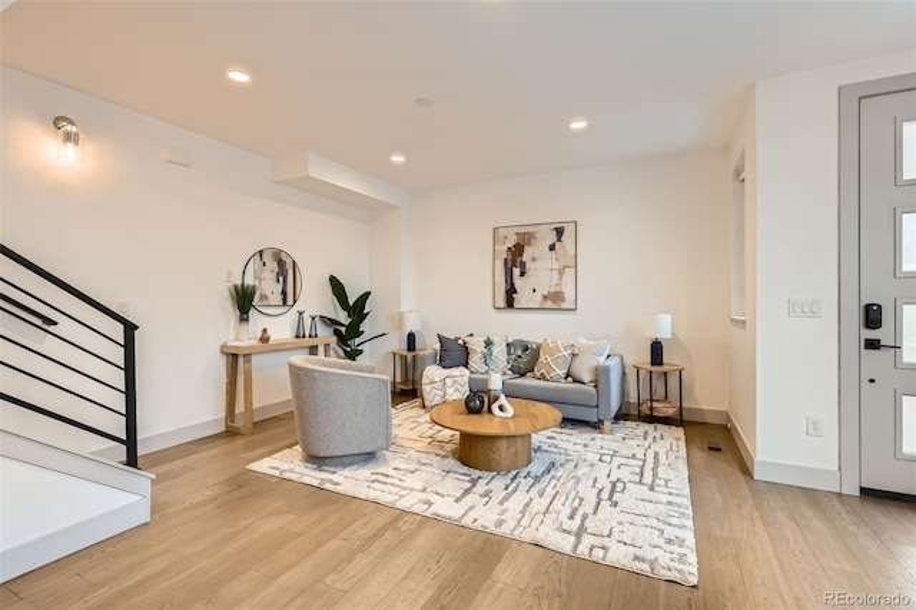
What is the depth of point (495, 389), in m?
3.31
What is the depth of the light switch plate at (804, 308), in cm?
279.9
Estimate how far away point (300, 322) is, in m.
4.83
